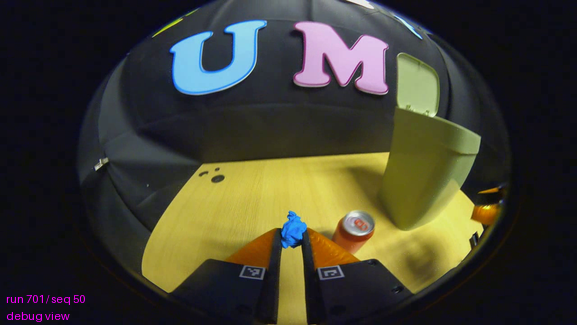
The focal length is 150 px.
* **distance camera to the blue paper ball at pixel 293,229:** 0.129 meters
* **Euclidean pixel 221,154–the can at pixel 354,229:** 0.537 meters
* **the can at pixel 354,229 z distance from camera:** 0.170 meters
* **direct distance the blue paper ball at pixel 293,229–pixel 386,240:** 0.271 meters
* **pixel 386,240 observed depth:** 0.234 meters
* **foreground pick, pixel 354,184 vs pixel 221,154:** pixel 354,184
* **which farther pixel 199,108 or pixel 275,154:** pixel 275,154
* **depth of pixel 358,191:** 0.401 meters
